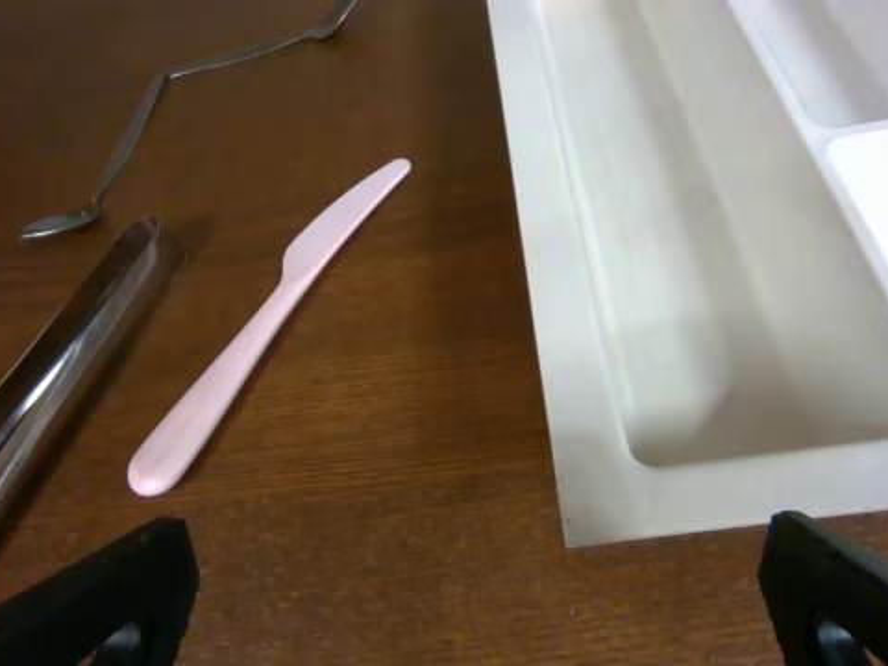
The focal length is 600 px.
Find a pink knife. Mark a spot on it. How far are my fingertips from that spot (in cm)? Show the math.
Where the fingertips would meet: at (477, 547), depth ≈ 9.5 cm
Pink knife: at (174, 443), depth ≈ 21.8 cm
Forward = object depth − fingertip depth = 21.8 − 9.5 = 12.3 cm
Right of the fingertips ≈ -11.2 cm
Down from the fingertips ≈ 0.6 cm
Distance = √(forward² + right² + down²) = √(12.3² + (-11.2)² + 0.6²) = 16.6 cm
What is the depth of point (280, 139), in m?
0.31
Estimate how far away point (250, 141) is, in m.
0.31
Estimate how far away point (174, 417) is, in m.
0.22
